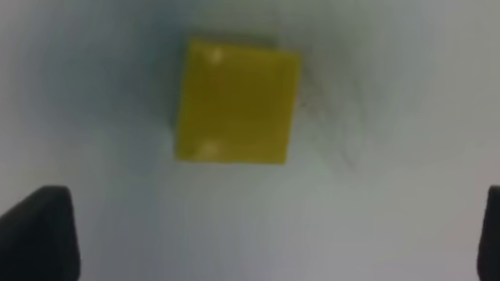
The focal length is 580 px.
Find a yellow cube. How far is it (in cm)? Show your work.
Position in the image: (238, 87)
Opposite edges: (229, 161), (245, 45)
Apparent size = √((245 − 229)² + (161 − 45)²) = 117 px
True size ≈ 4.1 cm
Depth = focal length × true size / apparent size = 580 × 4.1 / 117 = 20.3 cm
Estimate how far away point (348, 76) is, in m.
0.230
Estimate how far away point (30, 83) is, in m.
0.210
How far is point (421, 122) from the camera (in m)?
0.237
